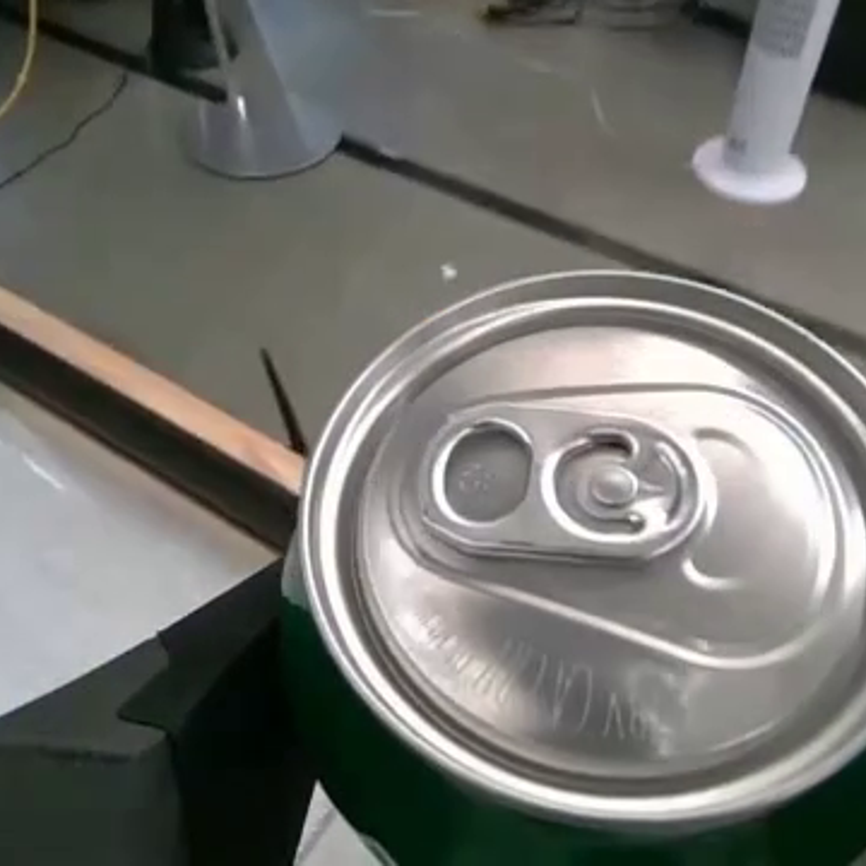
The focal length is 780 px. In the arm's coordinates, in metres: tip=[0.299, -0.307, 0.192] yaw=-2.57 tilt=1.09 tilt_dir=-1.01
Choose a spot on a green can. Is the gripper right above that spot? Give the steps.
Green can: at (617, 604)
Going straight down, the gripper lands at: (585, 565)
Offset right in the picture ≈ -0.002 m
Offset up in the picture ≈ -0.024 m
Picture right, in the arm's axes = (cos(yaw), sin(yaw)) = (cos(-2.57), sin(-2.57)) = (-0.841, -0.541)
Picture up, in the arm's axes = (-sin(yaw), cos(yaw)) = (0.541, -0.841)
Move = offset right * picture right + offset up * picture up = -0.002 * (-0.841, -0.541) + (-0.024) * (0.541, -0.841) = (-0.011, 0.021) m
Target = tip + move = (0.299, -0.307) + (-0.011, 0.021) = (0.288, -0.286) m
Length of the move = sqrt((-0.011)^2 + 0.021^2) = 0.024 m
Lined up (within 0.02 m)? 0.024 >= 0.02, so no
